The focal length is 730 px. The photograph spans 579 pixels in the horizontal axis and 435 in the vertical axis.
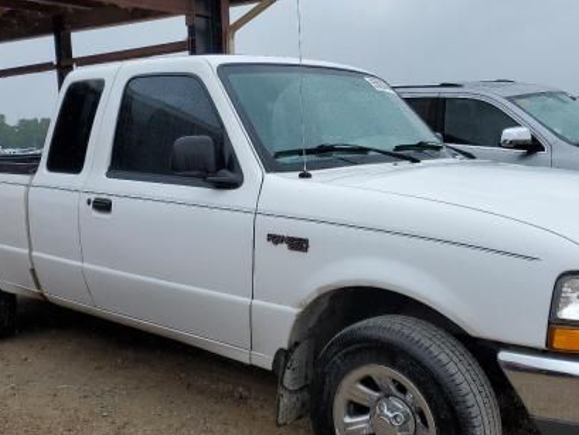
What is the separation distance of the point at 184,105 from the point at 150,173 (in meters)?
0.39

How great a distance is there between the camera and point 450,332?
110 inches

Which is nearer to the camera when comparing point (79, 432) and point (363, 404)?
point (363, 404)

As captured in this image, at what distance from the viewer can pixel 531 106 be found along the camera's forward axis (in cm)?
688

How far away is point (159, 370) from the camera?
4567mm

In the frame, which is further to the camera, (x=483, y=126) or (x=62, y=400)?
(x=483, y=126)

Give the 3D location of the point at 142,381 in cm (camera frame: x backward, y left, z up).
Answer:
(-440, 88, -99)

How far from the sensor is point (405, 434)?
2.75 metres

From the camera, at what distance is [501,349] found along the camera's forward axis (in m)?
2.51

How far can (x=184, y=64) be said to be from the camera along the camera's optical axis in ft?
12.2

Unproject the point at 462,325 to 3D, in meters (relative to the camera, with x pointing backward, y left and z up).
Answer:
(-2.56, -0.61, -0.38)

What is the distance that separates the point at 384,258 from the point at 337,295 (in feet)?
1.39

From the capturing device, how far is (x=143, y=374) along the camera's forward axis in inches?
178

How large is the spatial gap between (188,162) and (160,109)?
788mm

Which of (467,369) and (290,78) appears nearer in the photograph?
(467,369)

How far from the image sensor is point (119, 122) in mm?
4036

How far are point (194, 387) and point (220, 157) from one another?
61.4 inches

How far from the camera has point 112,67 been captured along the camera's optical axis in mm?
4215

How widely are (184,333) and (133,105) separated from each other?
1261mm

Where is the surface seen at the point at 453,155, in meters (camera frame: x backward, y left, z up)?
(-4.08, -0.92, 0.35)

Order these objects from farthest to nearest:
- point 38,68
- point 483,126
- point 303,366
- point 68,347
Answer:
point 38,68 > point 483,126 > point 68,347 > point 303,366

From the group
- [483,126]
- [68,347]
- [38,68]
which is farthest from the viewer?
[38,68]

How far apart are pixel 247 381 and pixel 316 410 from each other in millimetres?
1400
